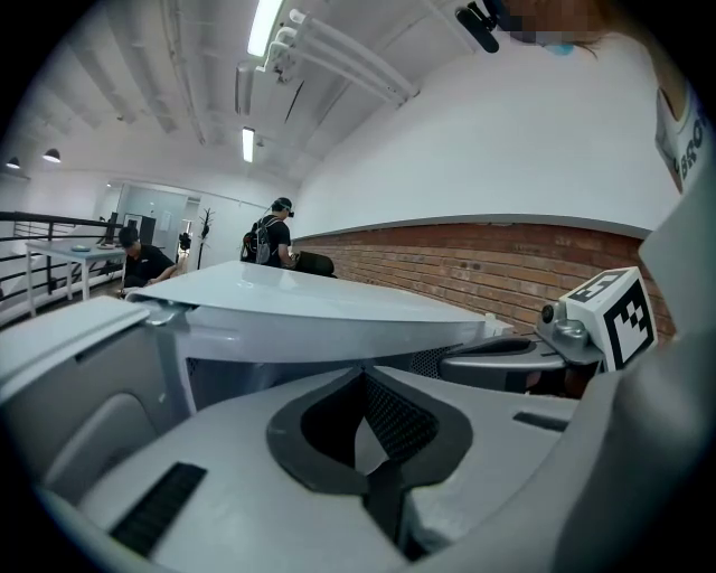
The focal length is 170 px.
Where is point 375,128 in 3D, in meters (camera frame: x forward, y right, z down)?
(1.537, 0.182, -1.782)

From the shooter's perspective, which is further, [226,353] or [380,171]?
[380,171]

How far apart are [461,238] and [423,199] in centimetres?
33.3

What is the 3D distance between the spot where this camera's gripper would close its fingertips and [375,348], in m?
0.01

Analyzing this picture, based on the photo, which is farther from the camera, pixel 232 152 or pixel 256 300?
pixel 232 152

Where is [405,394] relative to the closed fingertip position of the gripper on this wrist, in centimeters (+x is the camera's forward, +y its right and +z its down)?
(-4.1, 1.3, -0.2)

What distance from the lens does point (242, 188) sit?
132.54 inches

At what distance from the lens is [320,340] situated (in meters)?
0.10

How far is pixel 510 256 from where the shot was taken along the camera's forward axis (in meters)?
0.64

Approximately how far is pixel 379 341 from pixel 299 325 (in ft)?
0.20

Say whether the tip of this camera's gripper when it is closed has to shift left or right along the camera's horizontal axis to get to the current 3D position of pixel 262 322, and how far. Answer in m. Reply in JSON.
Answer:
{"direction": "left", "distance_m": 0.059}

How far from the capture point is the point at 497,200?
1.951 feet

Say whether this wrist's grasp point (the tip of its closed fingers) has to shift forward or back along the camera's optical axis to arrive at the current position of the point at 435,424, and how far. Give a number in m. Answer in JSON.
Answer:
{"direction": "back", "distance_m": 0.061}

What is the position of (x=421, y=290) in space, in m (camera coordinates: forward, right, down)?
(1.044, 0.394, 0.045)

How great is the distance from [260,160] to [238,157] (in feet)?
2.38

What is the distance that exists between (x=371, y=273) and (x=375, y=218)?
464 mm

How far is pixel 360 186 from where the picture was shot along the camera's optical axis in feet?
5.17

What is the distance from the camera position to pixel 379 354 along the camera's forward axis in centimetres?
12.5

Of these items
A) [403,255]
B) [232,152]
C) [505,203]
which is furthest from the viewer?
[232,152]

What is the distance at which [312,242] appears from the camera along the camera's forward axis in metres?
2.94

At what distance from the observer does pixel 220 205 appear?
316.4 centimetres

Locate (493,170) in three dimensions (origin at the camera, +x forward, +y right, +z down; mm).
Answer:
(598, 647, -544)

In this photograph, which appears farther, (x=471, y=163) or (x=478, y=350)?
(x=471, y=163)

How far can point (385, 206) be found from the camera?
123.2 centimetres

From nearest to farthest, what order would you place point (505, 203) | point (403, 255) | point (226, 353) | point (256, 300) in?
1. point (226, 353)
2. point (256, 300)
3. point (505, 203)
4. point (403, 255)

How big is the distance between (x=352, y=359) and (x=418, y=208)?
42.00 inches

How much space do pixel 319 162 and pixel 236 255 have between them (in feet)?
9.39
